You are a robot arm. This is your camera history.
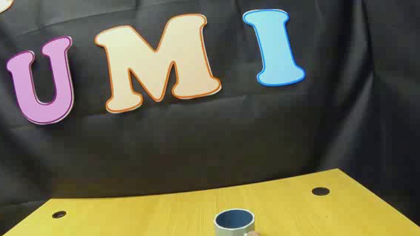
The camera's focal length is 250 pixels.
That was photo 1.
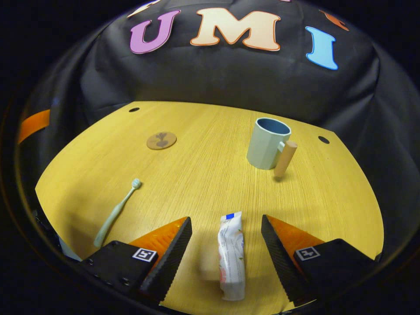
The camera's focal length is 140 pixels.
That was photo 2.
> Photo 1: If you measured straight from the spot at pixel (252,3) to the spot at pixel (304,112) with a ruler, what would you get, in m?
0.472 meters
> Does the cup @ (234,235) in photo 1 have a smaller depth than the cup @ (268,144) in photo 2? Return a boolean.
False
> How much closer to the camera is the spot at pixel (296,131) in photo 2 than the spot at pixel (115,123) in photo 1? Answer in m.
0.273 meters
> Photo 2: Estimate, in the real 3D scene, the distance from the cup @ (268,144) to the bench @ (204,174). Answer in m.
0.143 meters
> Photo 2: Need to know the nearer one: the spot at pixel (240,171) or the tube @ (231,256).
The tube @ (231,256)
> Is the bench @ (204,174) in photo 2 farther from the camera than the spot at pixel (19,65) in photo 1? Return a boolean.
False
